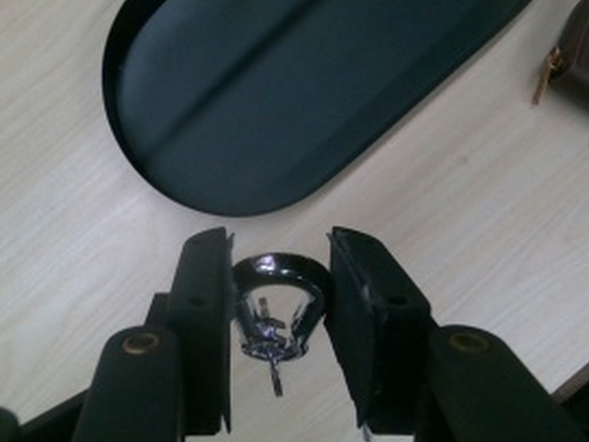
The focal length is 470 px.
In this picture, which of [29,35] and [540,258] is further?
[540,258]

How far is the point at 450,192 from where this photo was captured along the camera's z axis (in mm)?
308

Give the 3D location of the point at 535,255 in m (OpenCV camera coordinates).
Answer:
(0.150, 0.022, 0.315)

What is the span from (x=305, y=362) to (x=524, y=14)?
0.832 ft

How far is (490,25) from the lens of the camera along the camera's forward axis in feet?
1.006

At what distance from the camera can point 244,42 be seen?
28.9 cm

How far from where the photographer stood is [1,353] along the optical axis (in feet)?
0.902

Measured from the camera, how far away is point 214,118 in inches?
11.34

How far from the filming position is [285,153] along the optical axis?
29.5 centimetres

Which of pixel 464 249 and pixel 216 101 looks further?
pixel 464 249

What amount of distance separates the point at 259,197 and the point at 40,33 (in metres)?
0.169

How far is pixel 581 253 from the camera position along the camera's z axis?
0.319 meters

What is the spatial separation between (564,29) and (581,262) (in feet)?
0.472

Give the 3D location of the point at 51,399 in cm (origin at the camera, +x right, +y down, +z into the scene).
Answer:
(-15.5, 11.4, 27.9)

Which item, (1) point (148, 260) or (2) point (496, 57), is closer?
(1) point (148, 260)

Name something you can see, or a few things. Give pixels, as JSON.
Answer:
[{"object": "shiny metal ring", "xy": [274, 303]}]

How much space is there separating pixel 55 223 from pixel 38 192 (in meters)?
0.022

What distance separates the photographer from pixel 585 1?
0.301 m
